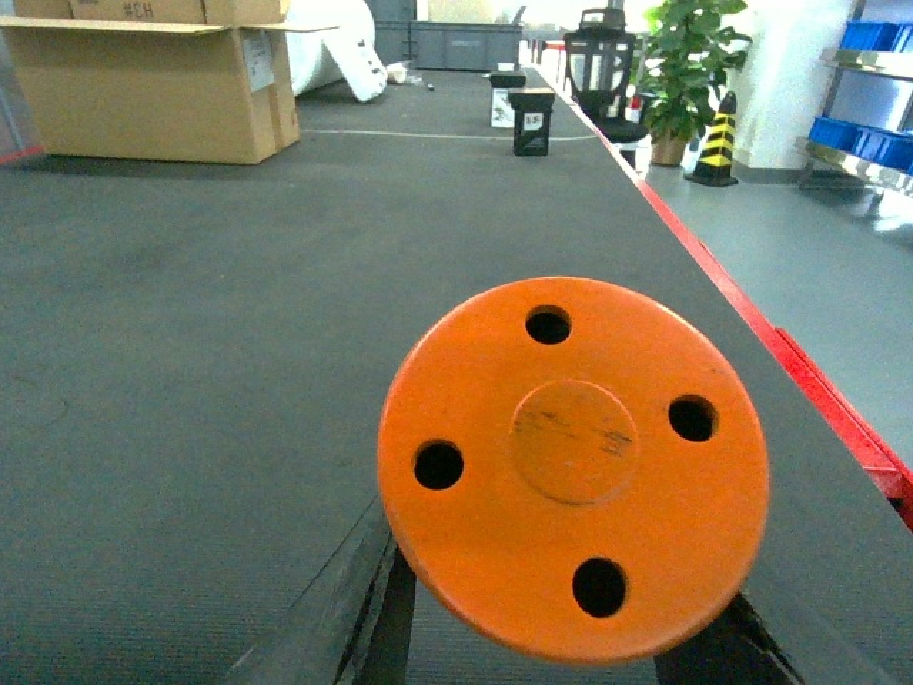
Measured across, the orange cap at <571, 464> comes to 4.6 cm.
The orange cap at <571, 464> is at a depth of 6.7 cm.
